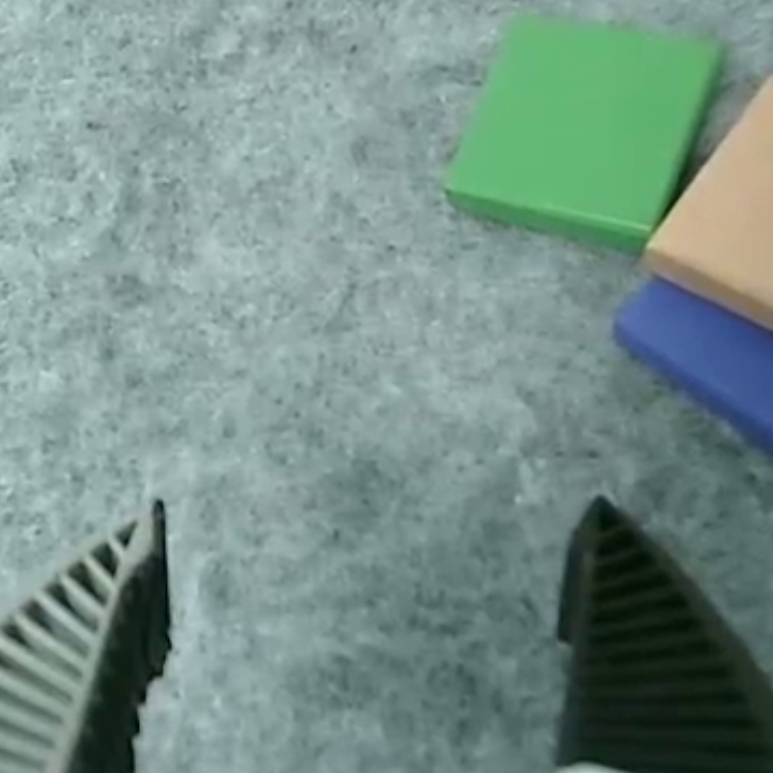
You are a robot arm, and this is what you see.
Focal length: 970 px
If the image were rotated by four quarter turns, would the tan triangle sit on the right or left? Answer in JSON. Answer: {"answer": "right"}
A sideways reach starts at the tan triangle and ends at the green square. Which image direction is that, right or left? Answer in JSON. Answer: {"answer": "left"}
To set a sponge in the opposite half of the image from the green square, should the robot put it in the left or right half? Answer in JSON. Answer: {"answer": "left"}
